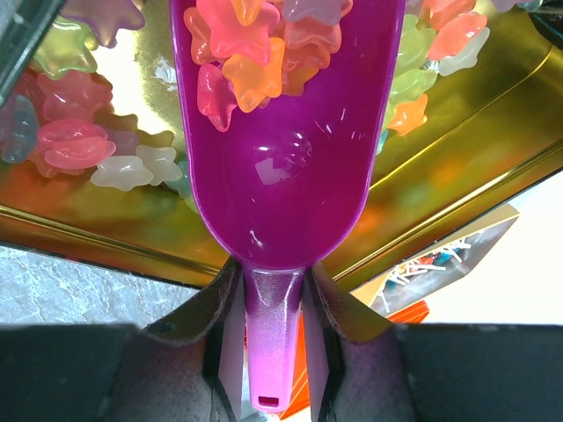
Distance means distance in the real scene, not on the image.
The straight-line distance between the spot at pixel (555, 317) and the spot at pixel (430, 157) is 502 millimetres.
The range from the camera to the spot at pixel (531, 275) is 527 millimetres.
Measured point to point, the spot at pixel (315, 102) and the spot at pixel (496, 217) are 308 millimetres apart.
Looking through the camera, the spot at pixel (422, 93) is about 149 millimetres away.
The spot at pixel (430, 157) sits 180 millimetres from the camera.
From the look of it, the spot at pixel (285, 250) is 116 millimetres from the camera.
